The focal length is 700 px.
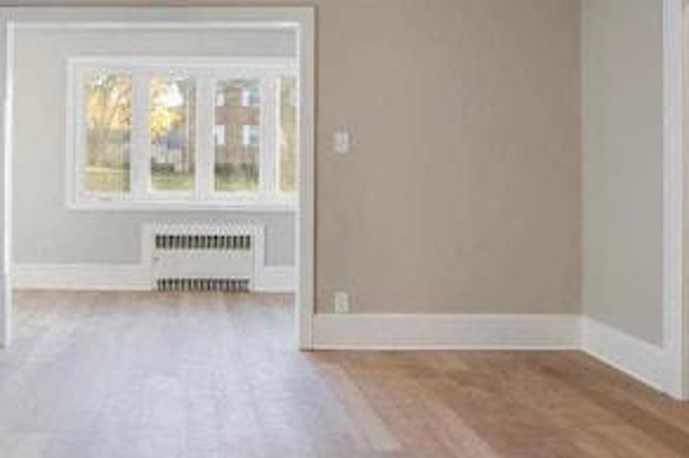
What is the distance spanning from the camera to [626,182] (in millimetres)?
4207

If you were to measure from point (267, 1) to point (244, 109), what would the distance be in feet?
7.43

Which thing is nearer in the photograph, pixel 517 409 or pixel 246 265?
pixel 517 409

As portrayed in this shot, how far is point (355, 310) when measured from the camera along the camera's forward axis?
14.4ft

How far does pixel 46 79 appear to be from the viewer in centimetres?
576

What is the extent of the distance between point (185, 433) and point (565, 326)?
262cm

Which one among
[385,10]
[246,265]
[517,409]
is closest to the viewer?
[517,409]

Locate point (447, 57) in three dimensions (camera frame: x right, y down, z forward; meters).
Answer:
(0.58, -1.04, 4.37)

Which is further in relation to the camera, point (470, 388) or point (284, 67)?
point (284, 67)

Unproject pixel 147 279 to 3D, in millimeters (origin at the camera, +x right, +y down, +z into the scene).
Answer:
(-1766, 455, 6022)

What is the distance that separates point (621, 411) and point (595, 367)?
742 millimetres

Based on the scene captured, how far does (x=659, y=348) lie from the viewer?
4016 millimetres

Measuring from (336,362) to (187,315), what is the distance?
4.89ft

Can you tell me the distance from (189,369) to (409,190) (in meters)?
1.70

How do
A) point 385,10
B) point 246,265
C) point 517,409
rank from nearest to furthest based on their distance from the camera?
1. point 517,409
2. point 385,10
3. point 246,265

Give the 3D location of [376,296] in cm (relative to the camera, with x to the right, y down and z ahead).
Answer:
(15, 40, 442)

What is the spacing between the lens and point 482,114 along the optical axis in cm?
445

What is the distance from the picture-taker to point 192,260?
239 inches

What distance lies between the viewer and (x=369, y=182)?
434cm

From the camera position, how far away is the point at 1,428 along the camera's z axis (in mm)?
2773

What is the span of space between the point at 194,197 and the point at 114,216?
2.46 ft

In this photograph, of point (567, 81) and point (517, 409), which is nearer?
point (517, 409)

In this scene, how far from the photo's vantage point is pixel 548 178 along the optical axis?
4561 mm
